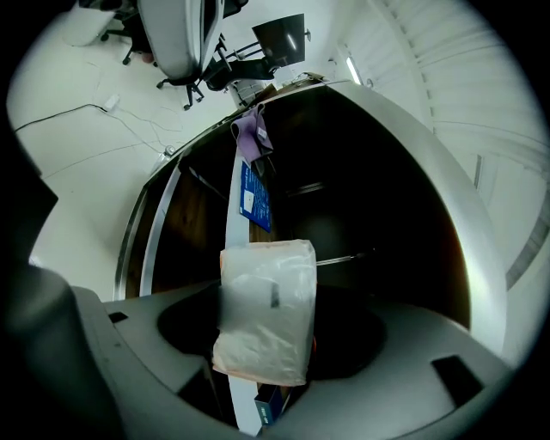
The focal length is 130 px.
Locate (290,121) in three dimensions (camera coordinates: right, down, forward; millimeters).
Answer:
(51, -288, 332)

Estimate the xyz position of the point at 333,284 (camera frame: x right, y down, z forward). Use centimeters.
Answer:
(23.2, 25.0, 43.7)

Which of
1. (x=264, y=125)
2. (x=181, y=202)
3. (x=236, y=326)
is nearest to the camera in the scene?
(x=236, y=326)

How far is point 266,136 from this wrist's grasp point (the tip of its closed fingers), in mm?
329

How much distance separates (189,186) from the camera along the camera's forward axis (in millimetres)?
430

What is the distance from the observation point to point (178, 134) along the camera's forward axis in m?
0.847

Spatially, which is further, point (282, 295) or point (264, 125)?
point (264, 125)

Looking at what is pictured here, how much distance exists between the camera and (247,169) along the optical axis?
21.5 centimetres

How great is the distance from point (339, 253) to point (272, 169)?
0.414 meters

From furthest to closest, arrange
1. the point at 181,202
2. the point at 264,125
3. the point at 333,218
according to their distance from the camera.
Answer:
the point at 333,218 → the point at 181,202 → the point at 264,125

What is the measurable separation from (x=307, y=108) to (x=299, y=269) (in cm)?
41.3

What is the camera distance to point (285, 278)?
7.3cm

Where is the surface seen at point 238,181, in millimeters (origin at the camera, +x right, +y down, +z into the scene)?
(-54, -58, 198)

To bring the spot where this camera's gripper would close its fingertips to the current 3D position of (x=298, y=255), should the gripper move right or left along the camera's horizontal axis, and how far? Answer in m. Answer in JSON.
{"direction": "right", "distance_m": 0.023}

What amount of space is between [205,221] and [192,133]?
1.128 meters

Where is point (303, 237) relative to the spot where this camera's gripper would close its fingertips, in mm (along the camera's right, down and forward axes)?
(141, 31, 447)

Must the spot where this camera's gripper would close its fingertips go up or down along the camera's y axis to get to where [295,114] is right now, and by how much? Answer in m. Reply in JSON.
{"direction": "up", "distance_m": 0.351}

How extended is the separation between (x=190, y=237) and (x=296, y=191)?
0.505 metres

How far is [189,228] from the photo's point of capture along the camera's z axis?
0.399 m

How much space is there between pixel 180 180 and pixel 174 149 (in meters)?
0.448

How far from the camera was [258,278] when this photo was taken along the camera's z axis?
3.02 inches

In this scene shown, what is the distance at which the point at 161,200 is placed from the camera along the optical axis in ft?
1.082

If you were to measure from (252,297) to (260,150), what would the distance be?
1.024ft

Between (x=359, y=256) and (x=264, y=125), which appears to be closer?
(x=264, y=125)

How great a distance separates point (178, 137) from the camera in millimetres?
849

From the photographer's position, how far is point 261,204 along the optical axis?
0.239 m

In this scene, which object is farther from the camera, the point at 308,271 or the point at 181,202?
the point at 181,202
